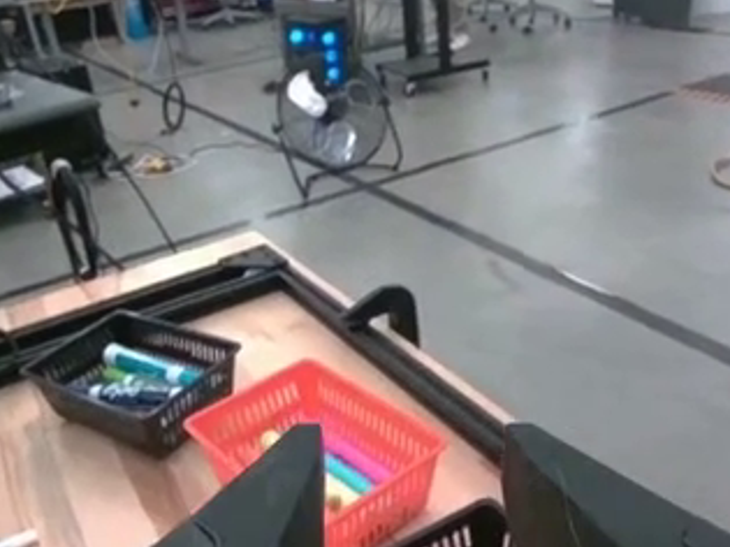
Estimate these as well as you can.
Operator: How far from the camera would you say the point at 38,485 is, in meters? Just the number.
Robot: 0.552
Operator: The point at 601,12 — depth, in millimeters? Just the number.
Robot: 6165
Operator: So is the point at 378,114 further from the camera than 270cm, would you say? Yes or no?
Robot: Yes
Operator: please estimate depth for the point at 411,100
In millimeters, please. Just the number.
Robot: 4857
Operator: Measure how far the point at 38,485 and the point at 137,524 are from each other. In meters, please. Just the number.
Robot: 0.102
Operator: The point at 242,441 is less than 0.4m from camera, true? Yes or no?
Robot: No
